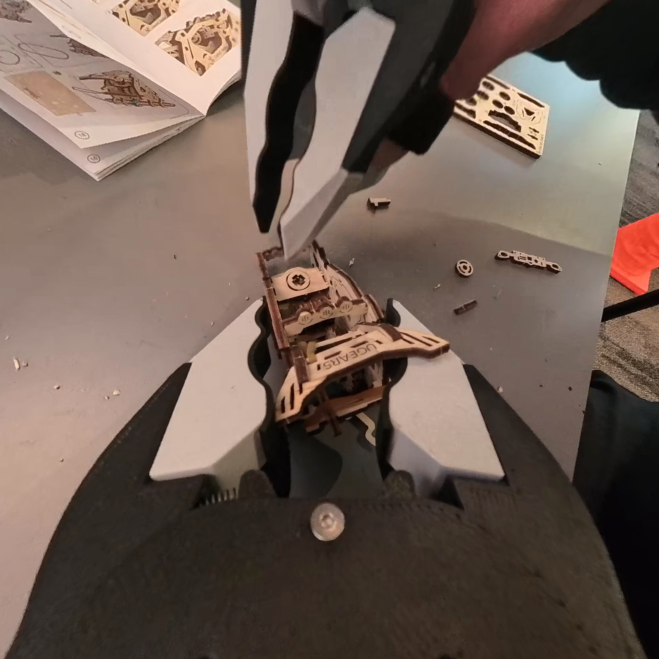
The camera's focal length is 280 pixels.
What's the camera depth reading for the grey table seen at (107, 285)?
149 mm

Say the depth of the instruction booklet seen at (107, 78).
185 mm

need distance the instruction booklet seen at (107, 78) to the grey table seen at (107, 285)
152 mm

